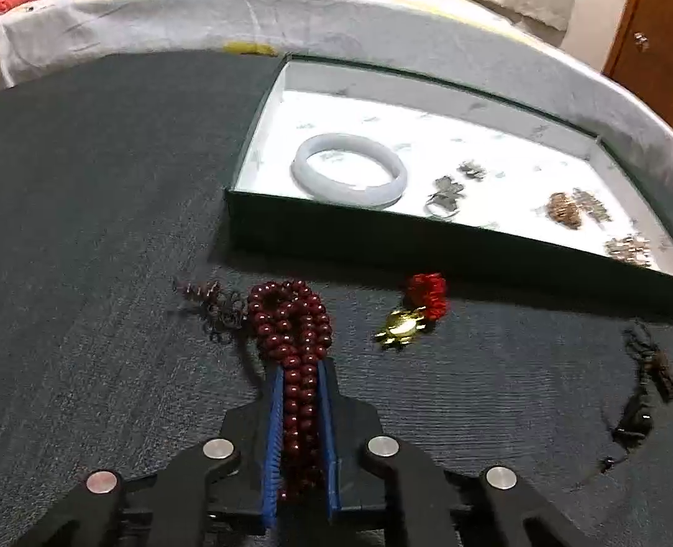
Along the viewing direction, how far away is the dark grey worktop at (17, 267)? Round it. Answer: ~14 cm
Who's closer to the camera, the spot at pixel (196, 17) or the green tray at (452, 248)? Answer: The green tray at (452, 248)
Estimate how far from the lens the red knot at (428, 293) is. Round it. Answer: ~15 cm
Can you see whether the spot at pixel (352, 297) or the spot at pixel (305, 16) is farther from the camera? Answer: The spot at pixel (305, 16)
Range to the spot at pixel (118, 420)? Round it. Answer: ~11 cm
